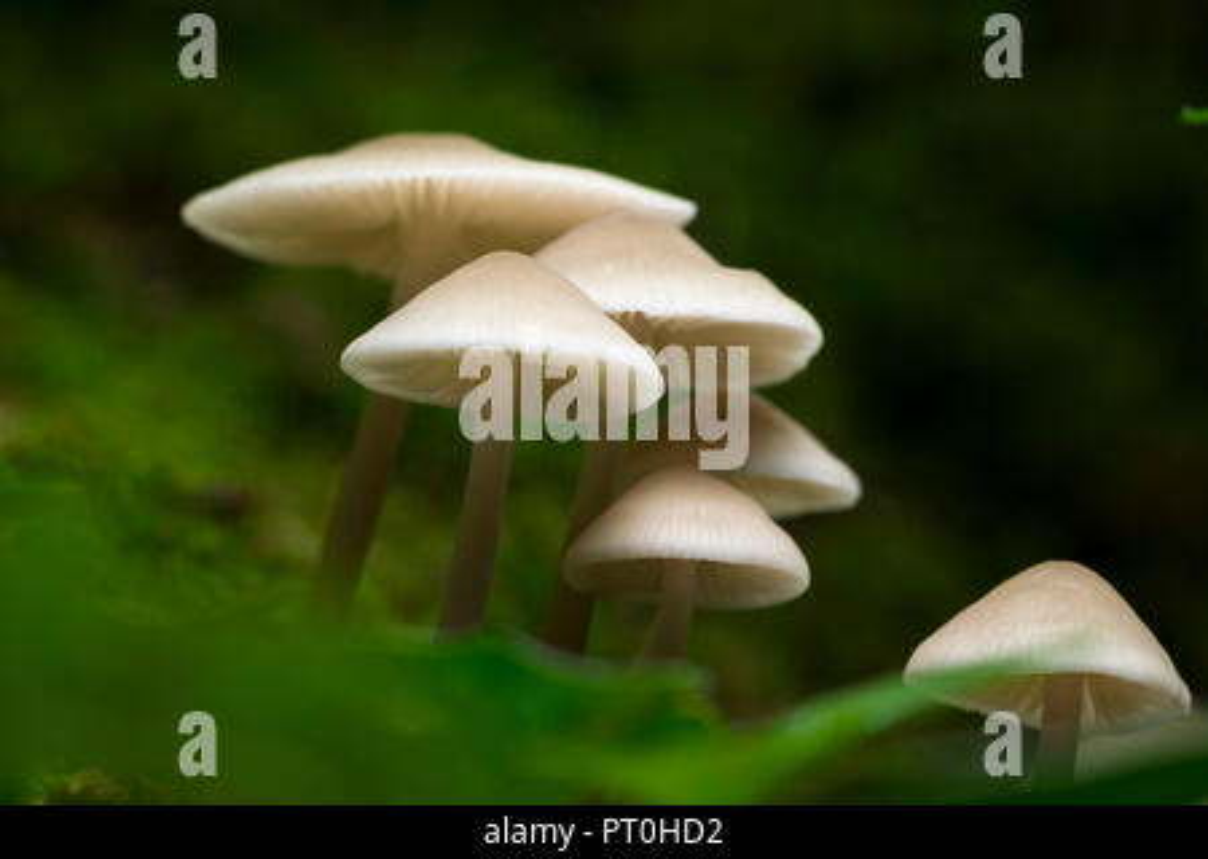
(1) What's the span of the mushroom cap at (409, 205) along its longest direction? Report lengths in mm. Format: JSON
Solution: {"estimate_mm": 47}
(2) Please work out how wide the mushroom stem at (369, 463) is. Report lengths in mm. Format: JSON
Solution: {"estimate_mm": 4}
